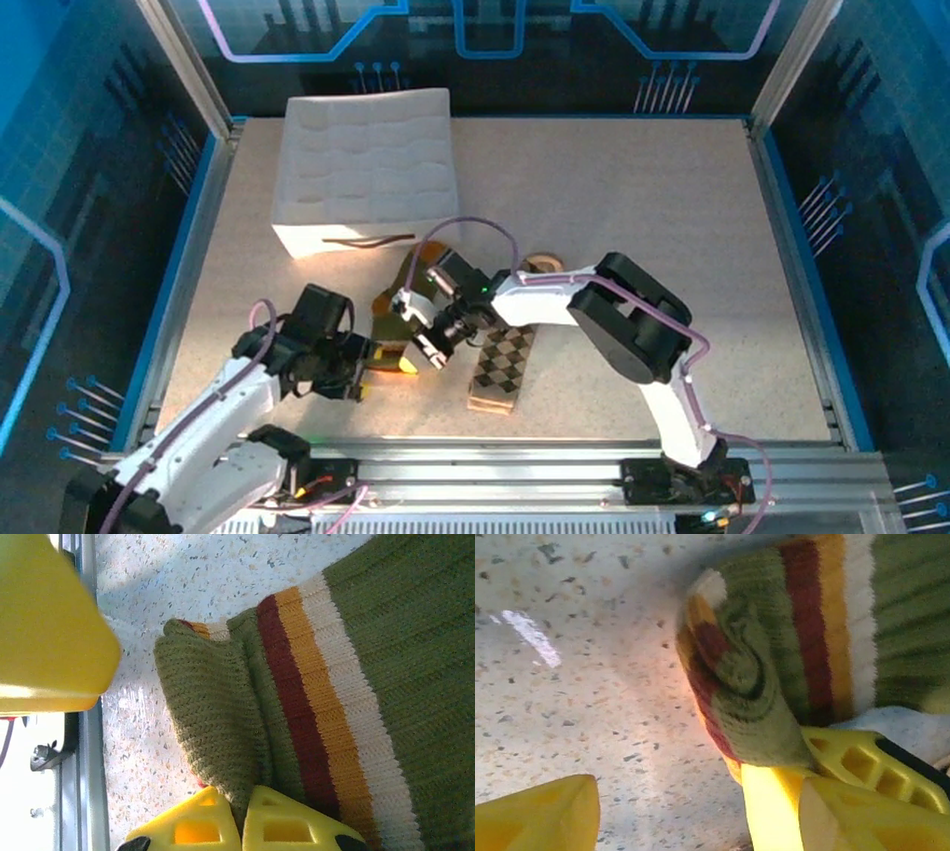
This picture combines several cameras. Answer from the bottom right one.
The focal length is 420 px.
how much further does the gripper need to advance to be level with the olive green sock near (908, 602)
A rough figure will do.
6 cm

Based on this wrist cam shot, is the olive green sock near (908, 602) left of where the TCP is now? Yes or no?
No

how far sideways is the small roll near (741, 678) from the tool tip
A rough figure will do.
Right by 1 cm

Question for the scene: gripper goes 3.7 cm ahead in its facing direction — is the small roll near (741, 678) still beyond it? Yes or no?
No

